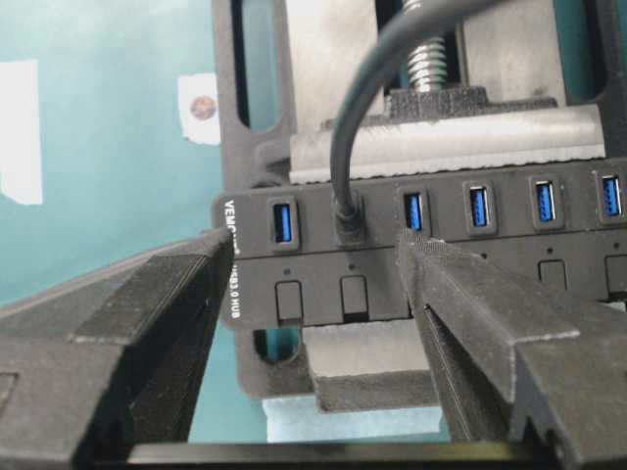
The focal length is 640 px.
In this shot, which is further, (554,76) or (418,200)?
(554,76)

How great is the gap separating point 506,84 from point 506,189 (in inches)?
1.97

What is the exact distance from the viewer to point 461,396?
0.415 ft

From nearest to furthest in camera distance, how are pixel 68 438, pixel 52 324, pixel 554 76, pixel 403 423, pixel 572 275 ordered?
pixel 68 438, pixel 52 324, pixel 572 275, pixel 554 76, pixel 403 423

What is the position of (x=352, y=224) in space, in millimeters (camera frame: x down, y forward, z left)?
(-5, 184, -12)

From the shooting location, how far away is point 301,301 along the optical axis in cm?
20.1

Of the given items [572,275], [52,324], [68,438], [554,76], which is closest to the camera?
[68,438]

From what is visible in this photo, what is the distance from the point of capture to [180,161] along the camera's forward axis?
0.261m

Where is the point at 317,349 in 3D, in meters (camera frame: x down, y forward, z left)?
(0.033, 0.199, -0.003)

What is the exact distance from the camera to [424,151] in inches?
8.01

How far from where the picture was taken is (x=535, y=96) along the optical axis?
0.747 feet

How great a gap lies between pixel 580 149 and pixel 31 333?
17.4cm

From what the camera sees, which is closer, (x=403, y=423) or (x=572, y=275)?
(x=572, y=275)

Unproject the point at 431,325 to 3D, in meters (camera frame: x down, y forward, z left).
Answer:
(0.018, 0.137, -0.026)

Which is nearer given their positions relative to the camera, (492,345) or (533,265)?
(492,345)

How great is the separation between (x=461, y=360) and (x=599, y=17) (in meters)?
0.186

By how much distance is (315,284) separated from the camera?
20.0 centimetres

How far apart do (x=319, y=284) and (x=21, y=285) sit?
0.136m

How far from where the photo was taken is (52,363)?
0.251ft

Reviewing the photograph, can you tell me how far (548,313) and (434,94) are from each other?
0.438 ft

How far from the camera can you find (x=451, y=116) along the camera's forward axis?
0.207 metres

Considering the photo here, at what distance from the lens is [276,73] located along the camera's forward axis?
0.256m
